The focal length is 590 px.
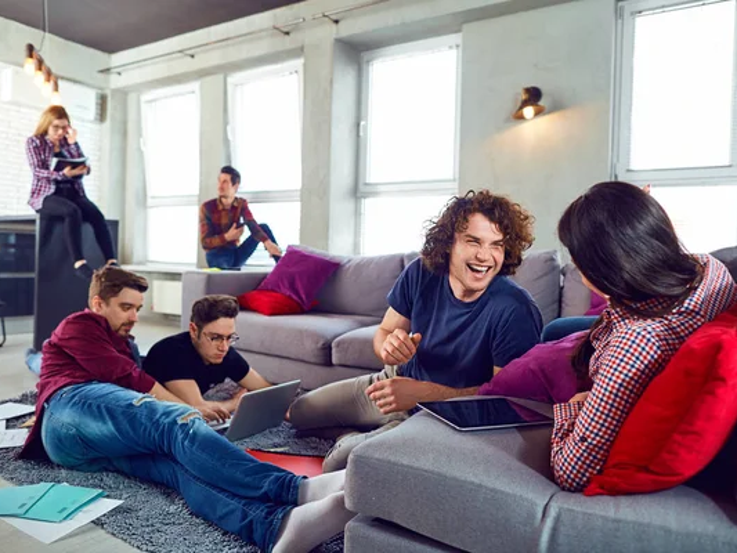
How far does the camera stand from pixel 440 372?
195 centimetres

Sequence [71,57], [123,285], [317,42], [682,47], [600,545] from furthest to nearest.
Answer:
1. [71,57]
2. [317,42]
3. [682,47]
4. [123,285]
5. [600,545]

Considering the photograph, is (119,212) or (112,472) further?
(119,212)

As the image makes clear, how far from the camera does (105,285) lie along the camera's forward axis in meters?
2.30

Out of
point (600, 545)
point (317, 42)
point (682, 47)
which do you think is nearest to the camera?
point (600, 545)

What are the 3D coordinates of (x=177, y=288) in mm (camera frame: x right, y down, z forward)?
(-2114, 131, 6545)

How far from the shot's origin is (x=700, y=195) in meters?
4.02

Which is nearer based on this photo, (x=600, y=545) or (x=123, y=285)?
(x=600, y=545)

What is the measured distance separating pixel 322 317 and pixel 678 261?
8.89 ft

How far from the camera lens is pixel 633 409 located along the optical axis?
3.41 ft

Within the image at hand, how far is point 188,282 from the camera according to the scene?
389 centimetres

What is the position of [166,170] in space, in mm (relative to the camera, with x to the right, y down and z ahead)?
(-2470, -1294, 7230)

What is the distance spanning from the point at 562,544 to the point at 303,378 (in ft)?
8.12

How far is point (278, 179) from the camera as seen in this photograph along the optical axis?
6.21 metres

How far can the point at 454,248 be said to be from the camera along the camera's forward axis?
195 centimetres

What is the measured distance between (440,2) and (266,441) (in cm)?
373

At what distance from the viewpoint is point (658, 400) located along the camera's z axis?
1003mm

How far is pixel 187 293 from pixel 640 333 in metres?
3.29

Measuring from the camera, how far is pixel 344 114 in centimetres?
548

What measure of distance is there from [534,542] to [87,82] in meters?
7.53

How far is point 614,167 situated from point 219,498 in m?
3.67

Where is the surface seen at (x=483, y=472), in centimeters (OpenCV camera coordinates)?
(22, 38, 114)

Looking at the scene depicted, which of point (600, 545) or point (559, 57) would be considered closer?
point (600, 545)
